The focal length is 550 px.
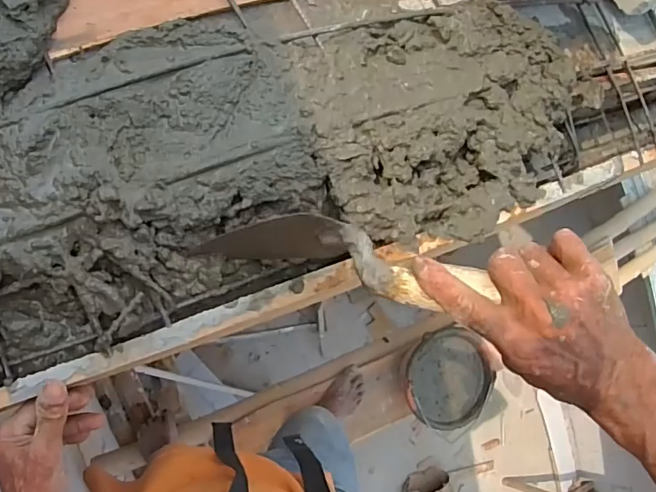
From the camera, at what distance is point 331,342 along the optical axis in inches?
132.99

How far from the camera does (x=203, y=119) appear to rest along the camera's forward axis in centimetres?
40.8

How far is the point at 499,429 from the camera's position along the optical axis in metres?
3.846

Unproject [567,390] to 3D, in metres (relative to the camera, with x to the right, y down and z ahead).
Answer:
(0.151, 0.080, 0.300)

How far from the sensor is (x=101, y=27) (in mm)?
409

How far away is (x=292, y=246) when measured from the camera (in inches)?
16.66

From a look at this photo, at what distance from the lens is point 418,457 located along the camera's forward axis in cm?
363.3

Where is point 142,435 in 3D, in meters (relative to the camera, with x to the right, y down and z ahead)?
(-0.451, 0.478, 1.249)

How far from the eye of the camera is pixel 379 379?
1404 mm

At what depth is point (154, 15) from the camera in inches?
16.66

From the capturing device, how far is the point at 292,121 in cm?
42.3

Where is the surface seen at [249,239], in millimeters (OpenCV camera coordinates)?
(-60, -5, 420)
